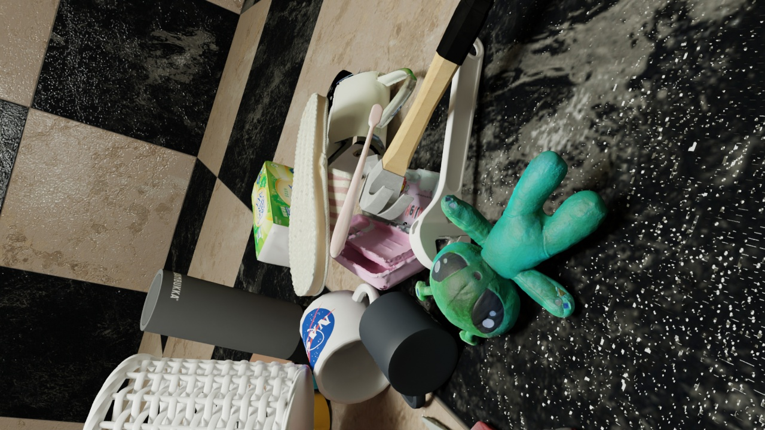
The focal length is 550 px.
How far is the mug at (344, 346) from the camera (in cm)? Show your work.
Opposite edges: (344, 290), (344, 404)
Real size ~ 12.7 cm
Size in the image = 404 - 290 = 114 px
Depth = focal length * real size / size in the image = 550 * 12.7 / 114 = 61.3 cm
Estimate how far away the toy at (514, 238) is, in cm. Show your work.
Opposite edges: (553, 152), (469, 344)
Real size ~ 17.0 cm
Size in the image = sqrt((553 - 469)**2 + (344 - 152)**2) = 210 px
Depth = focal length * real size / size in the image = 550 * 17.0 / 210 = 44.5 cm
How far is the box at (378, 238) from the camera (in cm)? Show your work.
Opposite edges: (421, 169), (374, 287)
Real size ~ 15.4 cm
Size in the image = sqrt((421 - 374)**2 + (287 - 169)**2) = 127 px
Depth = focal length * real size / size in the image = 550 * 15.4 / 127 = 66.7 cm
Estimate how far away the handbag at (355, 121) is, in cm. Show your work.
Opposite edges: (410, 69), (330, 164)
Real size ~ 17.0 cm
Size in the image = sqrt((410 - 330)**2 + (164 - 69)**2) = 124 px
Depth = focal length * real size / size in the image = 550 * 17.0 / 124 = 75.4 cm
